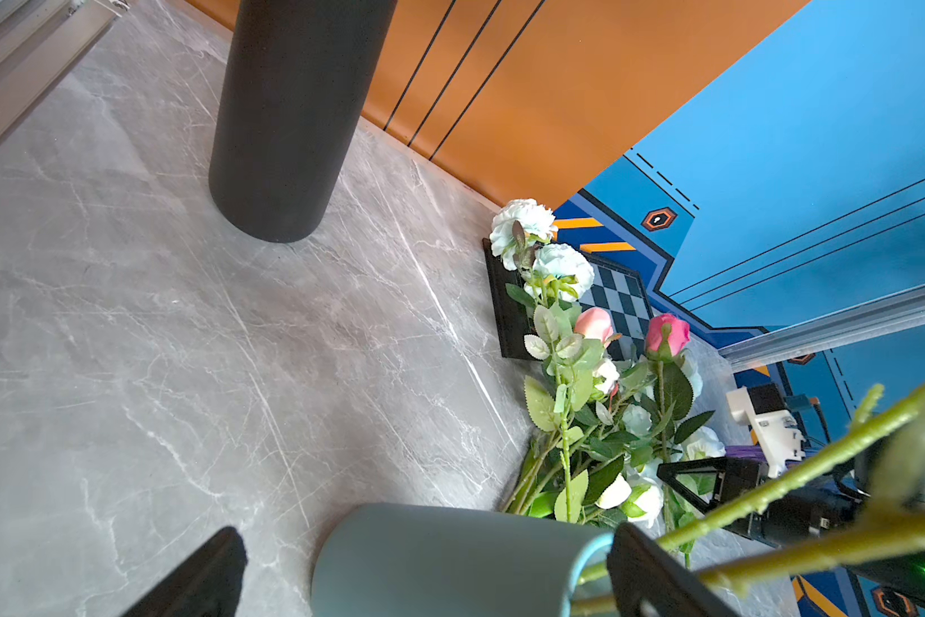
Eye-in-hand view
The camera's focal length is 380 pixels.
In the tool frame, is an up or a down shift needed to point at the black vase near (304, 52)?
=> up
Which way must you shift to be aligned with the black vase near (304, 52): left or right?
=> left
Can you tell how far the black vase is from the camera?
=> 213 mm
